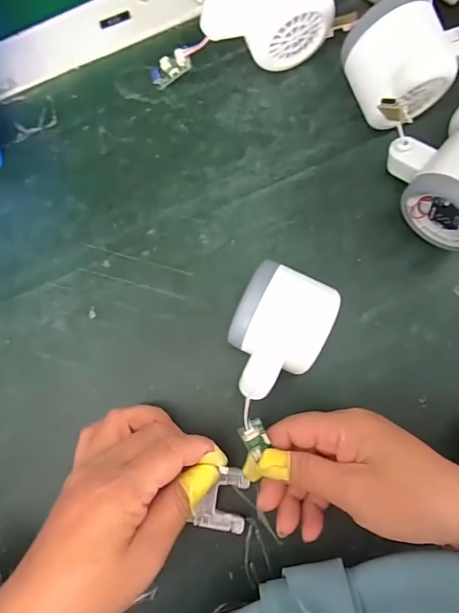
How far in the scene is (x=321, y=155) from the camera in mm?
318

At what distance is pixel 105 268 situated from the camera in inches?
12.32

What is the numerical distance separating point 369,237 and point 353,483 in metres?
0.172

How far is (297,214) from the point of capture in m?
0.310

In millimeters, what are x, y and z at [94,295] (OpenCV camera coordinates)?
(-97, -6, 309)

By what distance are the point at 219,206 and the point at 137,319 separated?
10.1cm

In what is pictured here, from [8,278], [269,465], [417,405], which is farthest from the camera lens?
[8,278]

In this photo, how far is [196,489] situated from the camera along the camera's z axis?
0.777 ft

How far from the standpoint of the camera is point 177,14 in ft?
1.109

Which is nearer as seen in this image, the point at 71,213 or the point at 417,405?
the point at 417,405

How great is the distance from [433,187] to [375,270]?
2.48 inches

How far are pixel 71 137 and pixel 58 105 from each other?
2.6 cm

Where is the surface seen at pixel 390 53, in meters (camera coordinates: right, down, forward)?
(0.096, -0.148, 0.266)

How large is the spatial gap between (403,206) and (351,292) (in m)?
0.065

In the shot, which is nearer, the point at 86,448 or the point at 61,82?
the point at 86,448

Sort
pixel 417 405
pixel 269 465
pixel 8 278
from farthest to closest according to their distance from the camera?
pixel 8 278
pixel 417 405
pixel 269 465

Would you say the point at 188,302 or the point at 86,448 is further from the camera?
the point at 188,302

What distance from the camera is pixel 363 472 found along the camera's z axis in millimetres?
214

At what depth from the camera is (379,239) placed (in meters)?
0.303

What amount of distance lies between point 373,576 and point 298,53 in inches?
13.63

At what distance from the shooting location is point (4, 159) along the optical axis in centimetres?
32.8

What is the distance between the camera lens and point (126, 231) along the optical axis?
1.041ft

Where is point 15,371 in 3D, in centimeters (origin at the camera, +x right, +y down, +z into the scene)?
(-15.2, 4.7, 30.2)
